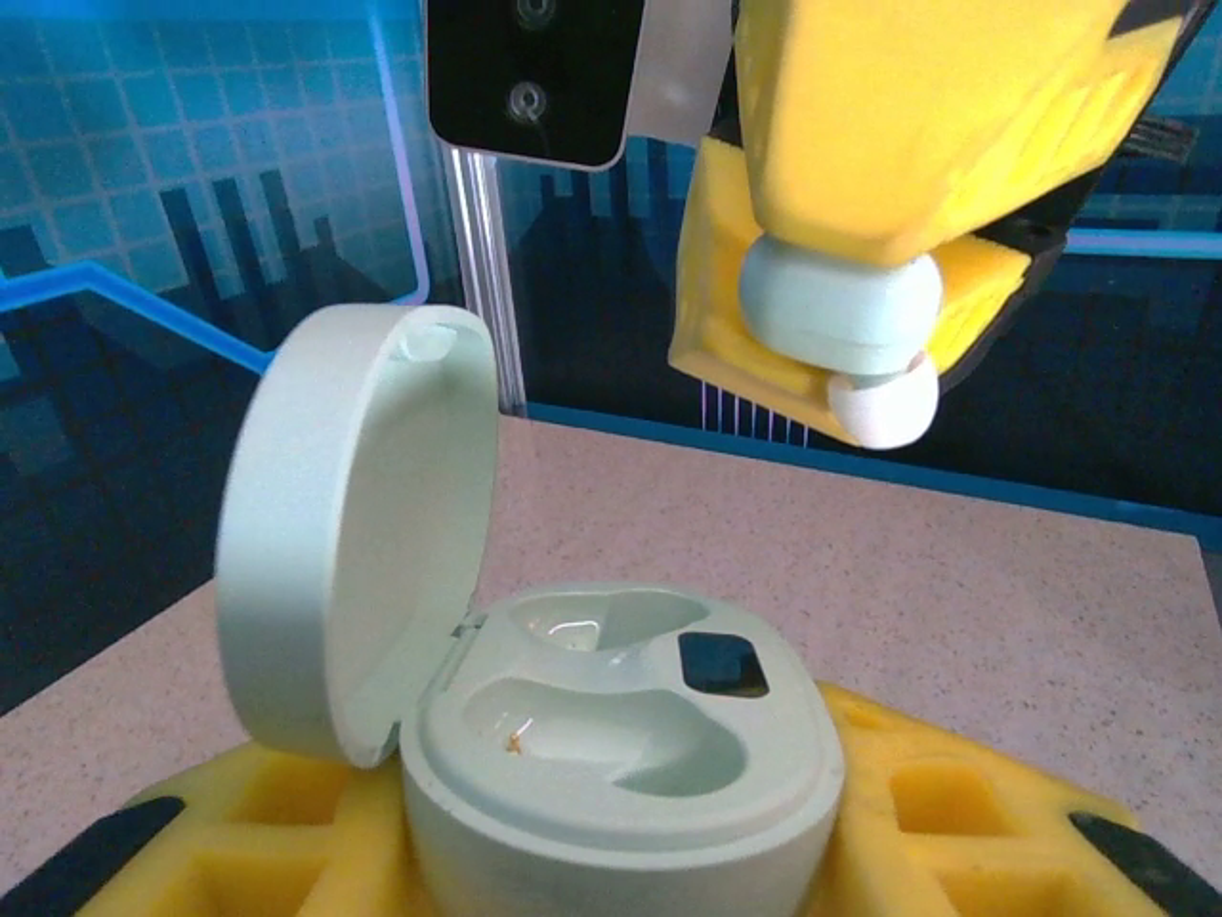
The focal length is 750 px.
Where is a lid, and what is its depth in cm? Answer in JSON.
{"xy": [319, 562], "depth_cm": 4.6}
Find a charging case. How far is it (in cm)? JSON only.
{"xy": [617, 749], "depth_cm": 6.6}
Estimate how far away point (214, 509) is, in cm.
60.5
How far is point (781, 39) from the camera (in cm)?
7.3
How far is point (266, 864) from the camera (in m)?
0.054
